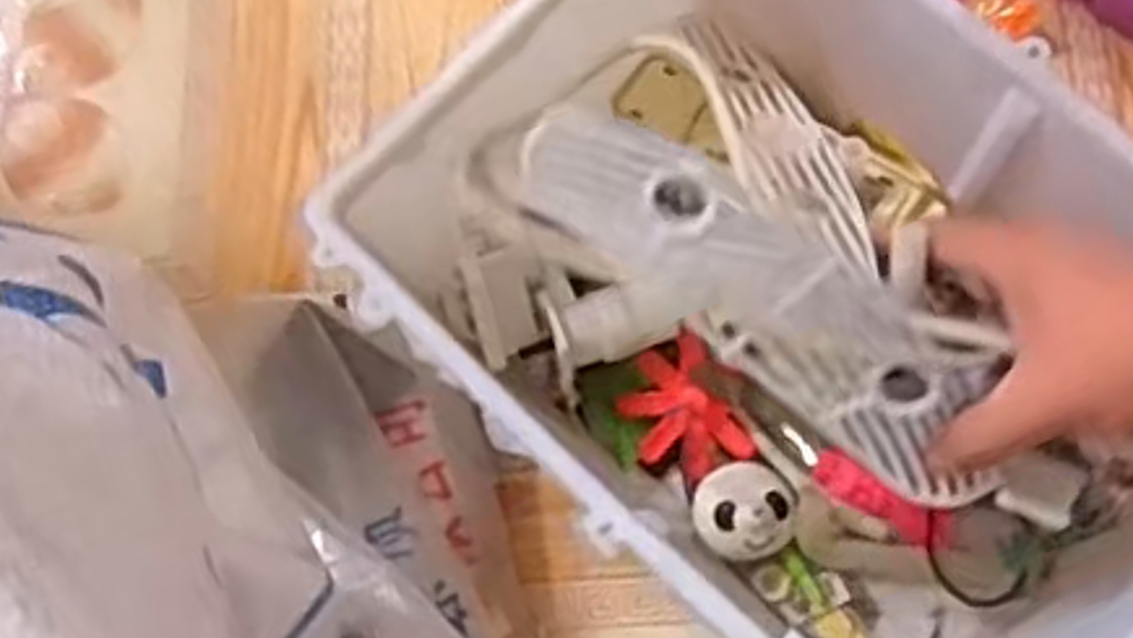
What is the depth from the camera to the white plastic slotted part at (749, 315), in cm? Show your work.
Edges: (515, 187), (989, 486)
Real size parallel to the image plane ≈ 20.4 cm
Apparent size = √((989 − 515)² + (486 − 187)²) = 560 px
Focal length ≈ 1460 px
Depth = focal length × real size ÷ apparent size = 1460 × 20.4 ÷ 560 = 53.2 cm
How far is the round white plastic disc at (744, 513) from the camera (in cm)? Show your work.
Edges: (690, 513), (797, 513)
Real size parallel to the image plane ≈ 4.7 cm
Apparent size = 797 − 690 = 107 px
Depth = focal length × real size ÷ apparent size = 1460 × 4.7 ÷ 107 = 64.1 cm
